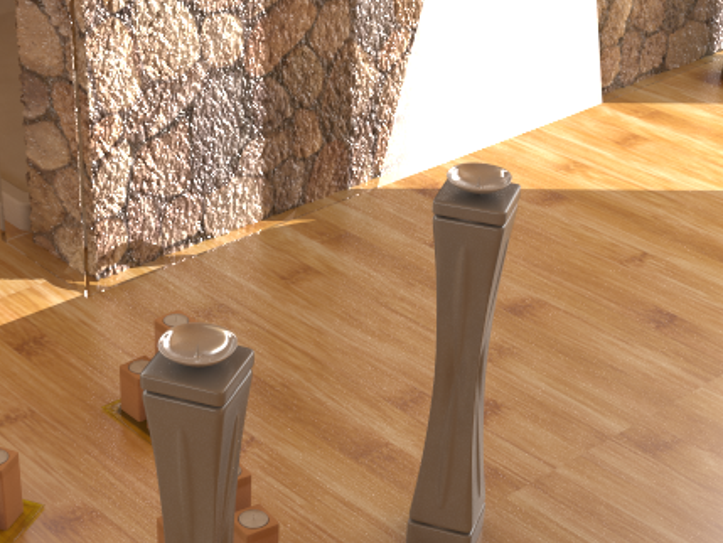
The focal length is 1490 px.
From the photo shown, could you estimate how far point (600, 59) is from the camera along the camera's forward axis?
2.99 metres

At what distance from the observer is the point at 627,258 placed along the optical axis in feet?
8.11

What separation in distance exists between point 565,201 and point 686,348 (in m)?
0.49

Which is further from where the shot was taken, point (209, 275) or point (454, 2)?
point (454, 2)

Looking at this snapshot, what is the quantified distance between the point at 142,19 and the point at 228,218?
0.41m

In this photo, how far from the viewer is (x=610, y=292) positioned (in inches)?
93.3

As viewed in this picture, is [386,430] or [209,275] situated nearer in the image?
[386,430]

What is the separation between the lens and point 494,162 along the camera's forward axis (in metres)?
2.78

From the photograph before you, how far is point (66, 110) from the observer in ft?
7.07

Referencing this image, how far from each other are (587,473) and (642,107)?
1270 millimetres

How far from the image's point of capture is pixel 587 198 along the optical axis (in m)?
2.67

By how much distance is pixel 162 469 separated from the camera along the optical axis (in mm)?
1310

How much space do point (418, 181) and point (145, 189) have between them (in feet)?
1.97

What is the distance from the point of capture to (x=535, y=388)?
2117 mm

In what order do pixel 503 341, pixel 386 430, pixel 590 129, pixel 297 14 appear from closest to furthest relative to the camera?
pixel 386 430, pixel 503 341, pixel 297 14, pixel 590 129

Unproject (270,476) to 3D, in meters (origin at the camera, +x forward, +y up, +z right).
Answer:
(1.90, -0.26, -0.12)

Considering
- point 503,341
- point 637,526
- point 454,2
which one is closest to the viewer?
point 637,526

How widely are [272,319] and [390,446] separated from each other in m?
0.36

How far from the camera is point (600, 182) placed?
8.94 feet

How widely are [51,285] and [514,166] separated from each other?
3.01 ft

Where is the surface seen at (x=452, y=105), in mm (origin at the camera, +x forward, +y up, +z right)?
(2729, 297, 161)

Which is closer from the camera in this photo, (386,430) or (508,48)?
(386,430)

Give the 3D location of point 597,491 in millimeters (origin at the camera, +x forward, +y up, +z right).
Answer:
(1913, -278, 296)
